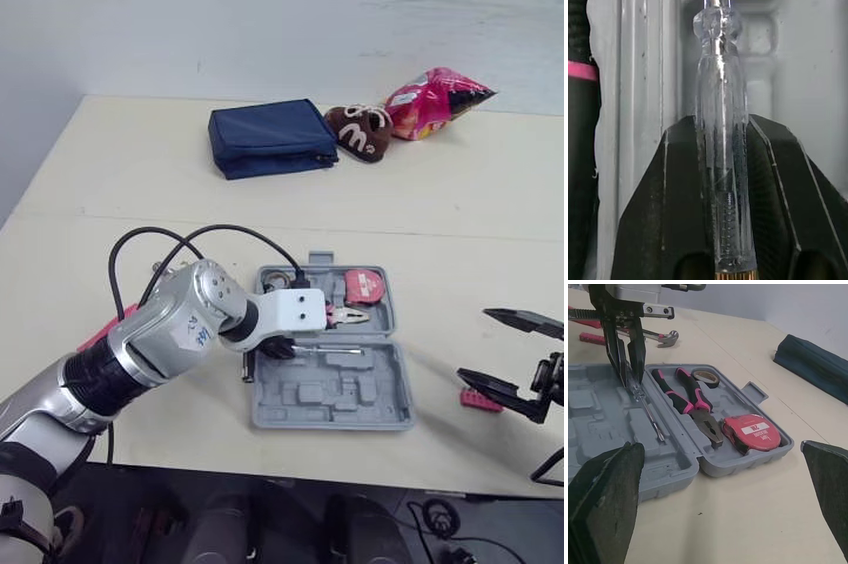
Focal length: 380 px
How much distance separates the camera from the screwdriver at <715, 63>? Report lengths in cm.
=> 9.7 centimetres
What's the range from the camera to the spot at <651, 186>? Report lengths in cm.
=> 7.1 centimetres
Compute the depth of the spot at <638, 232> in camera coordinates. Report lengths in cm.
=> 6.2 centimetres
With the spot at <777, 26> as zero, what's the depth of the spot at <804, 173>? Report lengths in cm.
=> -4.1 centimetres
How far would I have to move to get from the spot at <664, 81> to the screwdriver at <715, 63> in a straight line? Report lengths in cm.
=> 1.4 centimetres
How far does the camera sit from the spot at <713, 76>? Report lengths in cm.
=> 9.7 centimetres
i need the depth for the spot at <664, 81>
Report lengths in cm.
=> 9.8 centimetres
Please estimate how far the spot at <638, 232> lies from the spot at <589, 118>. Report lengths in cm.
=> 4.8 centimetres
